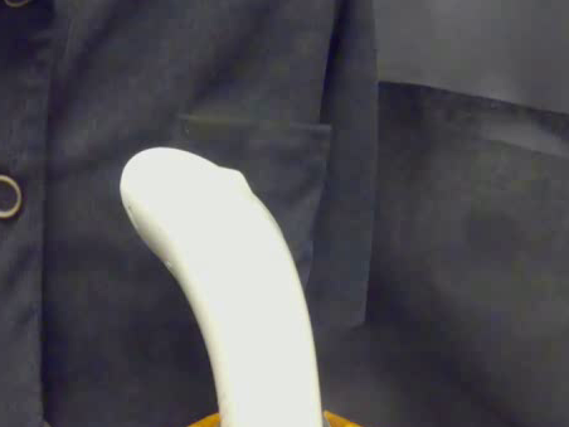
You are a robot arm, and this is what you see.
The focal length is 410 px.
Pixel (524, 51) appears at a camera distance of 0.304 meters.
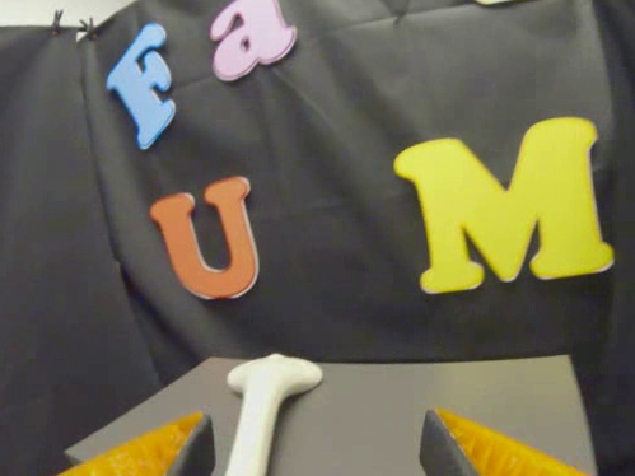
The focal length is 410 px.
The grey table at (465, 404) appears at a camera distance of 0.354 meters.
